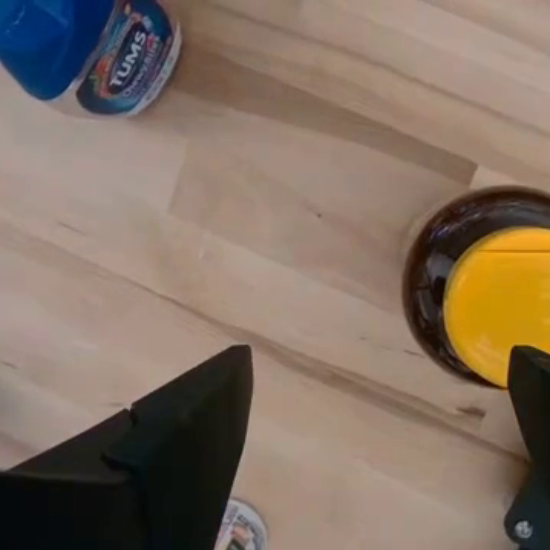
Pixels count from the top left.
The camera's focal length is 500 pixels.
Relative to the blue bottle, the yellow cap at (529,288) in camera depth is closer.
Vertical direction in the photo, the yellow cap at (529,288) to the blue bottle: up.
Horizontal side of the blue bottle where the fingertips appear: right
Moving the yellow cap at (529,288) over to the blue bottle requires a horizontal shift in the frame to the left.
